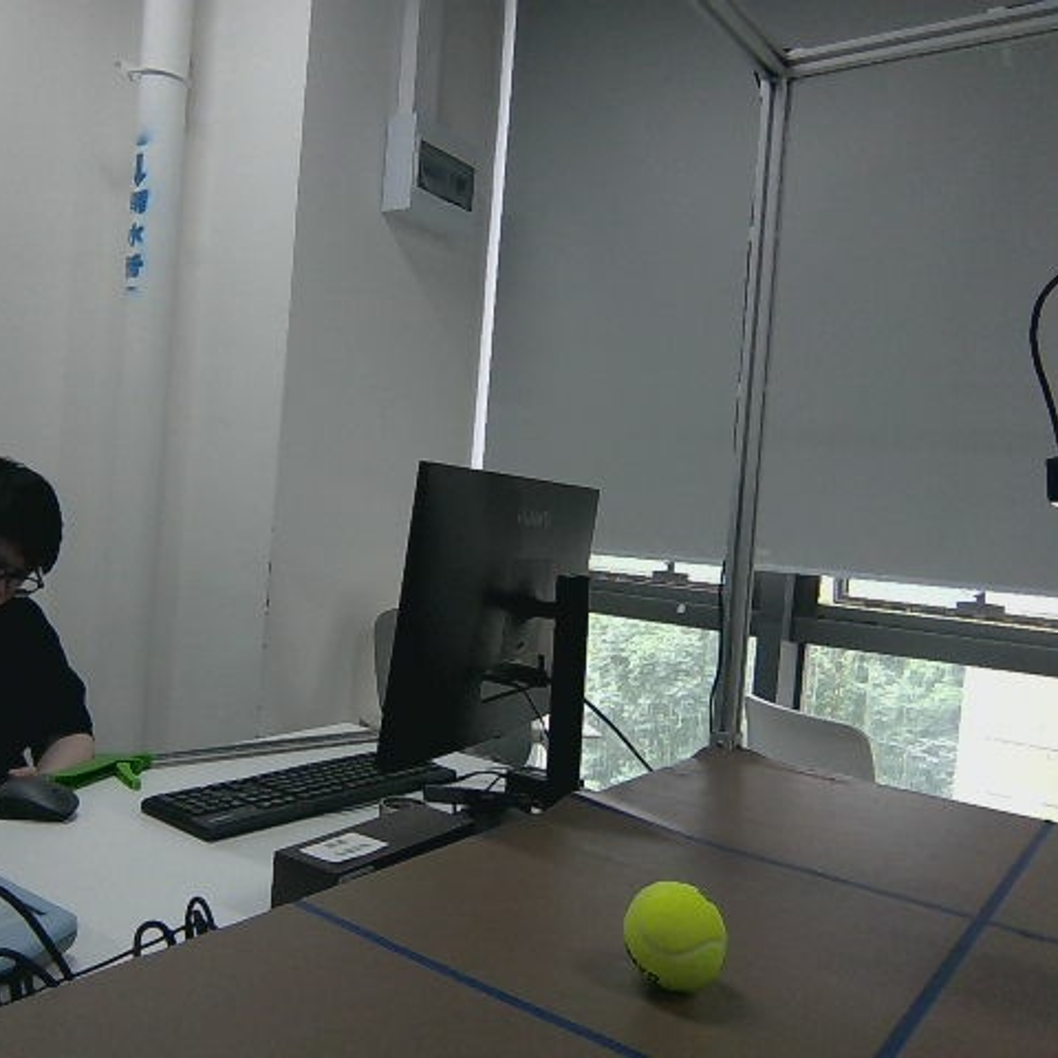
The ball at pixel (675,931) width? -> Just about 0.065 metres.
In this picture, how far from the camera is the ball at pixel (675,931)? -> Estimated at 0.661 metres.
